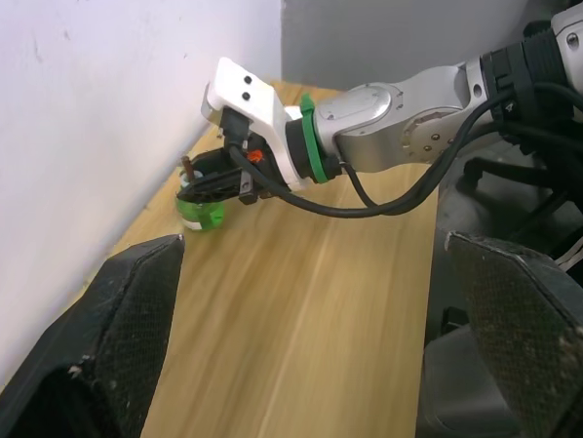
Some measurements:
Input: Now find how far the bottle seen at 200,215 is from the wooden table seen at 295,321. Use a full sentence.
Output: The direct distance between the wooden table seen at 295,321 and the bottle seen at 200,215 works out to 13.7 centimeters.
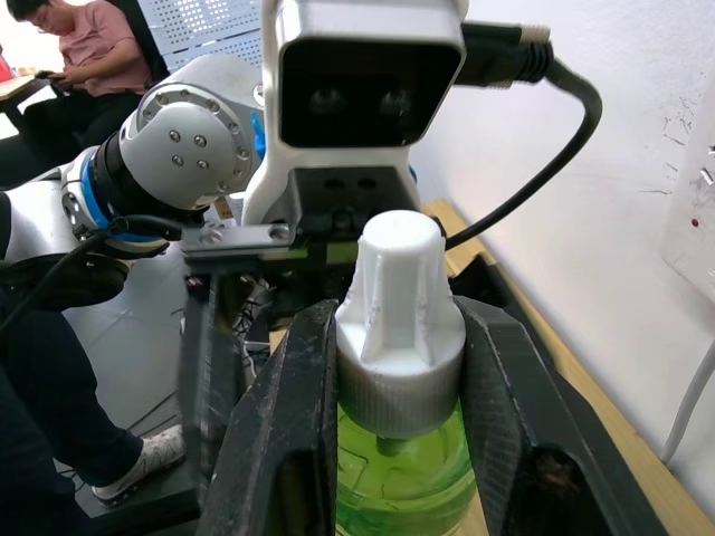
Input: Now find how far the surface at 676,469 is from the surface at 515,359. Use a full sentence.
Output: The direct distance between the surface at 515,359 and the surface at 676,469 works out to 36.7 centimeters.
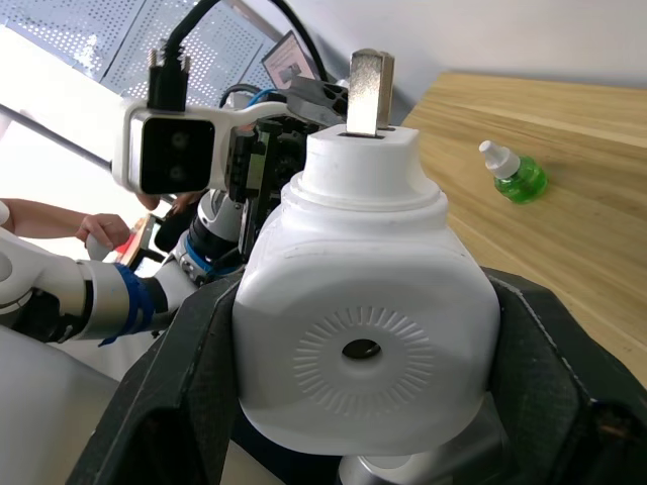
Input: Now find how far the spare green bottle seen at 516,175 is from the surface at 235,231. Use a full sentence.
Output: The direct distance between the surface at 235,231 and the spare green bottle seen at 516,175 works out to 27.6 centimeters.
